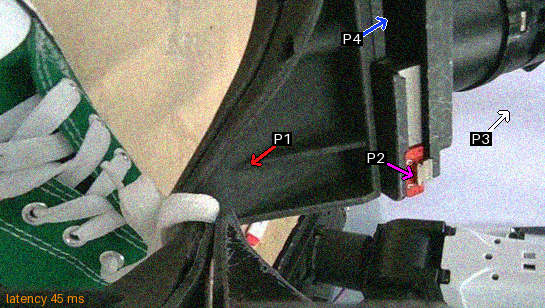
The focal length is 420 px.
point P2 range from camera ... 15.2 centimetres.
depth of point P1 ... 15.0 centimetres.
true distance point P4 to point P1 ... 6.8 centimetres.
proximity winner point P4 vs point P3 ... Point P4.
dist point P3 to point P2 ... 52.4 centimetres.
